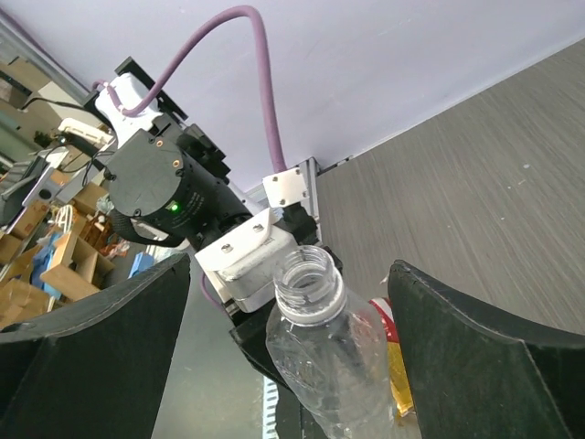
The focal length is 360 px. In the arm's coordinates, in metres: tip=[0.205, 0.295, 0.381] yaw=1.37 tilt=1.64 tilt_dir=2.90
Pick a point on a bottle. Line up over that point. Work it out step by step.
Bottle: at (325, 336)
Going straight down, the gripper lands at: (306, 281)
Error right in the image ~ -0.003 m
Error up in the image ~ -0.016 m
Image right, in the arm's axes = (cos(yaw), sin(yaw)) = (cos(1.37), sin(1.37)) = (0.199, 0.980)
Image up, in the arm's axes = (-sin(yaw), cos(yaw)) = (-0.980, 0.199)
Move = error right * image right + error up * image up = -0.003 * (0.199, 0.980) + (-0.016) * (-0.980, 0.199) = (0.015, -0.006) m
Goal = tip + move = (0.205, 0.295) + (0.015, -0.006) = (0.220, 0.289) m
Distance to move = sqrt(0.015**2 + (-0.006)**2) = 0.016 m
Already lined up (within 0.02 m)? 0.016 < 0.02, so yes
